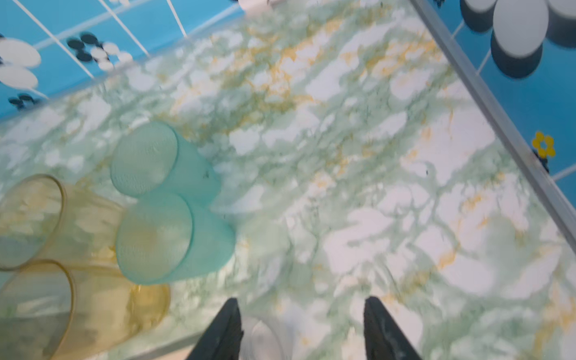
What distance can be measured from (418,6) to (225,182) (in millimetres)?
438

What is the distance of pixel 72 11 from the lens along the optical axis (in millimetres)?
439

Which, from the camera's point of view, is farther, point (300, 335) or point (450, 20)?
point (450, 20)

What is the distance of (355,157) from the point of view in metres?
0.352

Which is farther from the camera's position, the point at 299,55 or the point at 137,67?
the point at 137,67

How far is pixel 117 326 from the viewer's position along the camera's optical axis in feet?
0.913

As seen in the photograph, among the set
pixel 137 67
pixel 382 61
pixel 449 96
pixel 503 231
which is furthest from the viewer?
pixel 137 67

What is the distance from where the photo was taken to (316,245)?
0.334 m

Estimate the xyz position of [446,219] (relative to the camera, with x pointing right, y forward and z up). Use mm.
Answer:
(180, 306, -41)

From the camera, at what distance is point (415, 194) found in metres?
0.321

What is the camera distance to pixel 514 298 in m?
0.271

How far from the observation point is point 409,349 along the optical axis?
0.243ft

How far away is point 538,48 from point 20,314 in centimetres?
57.6

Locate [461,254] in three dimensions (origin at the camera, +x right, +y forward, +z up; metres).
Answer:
(0.187, 0.293, -0.074)

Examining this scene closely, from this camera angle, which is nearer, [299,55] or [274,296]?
[274,296]

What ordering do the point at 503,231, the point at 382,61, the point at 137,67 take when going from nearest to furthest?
the point at 503,231, the point at 382,61, the point at 137,67

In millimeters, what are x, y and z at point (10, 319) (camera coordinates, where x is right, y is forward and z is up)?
(-236, 256, -110)

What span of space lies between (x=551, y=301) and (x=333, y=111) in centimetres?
30.2

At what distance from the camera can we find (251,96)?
0.419 m

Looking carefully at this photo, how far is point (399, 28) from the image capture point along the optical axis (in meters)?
0.391

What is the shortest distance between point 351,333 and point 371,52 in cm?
34.9

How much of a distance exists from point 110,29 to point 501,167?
631mm

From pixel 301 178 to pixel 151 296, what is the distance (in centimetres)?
21.8
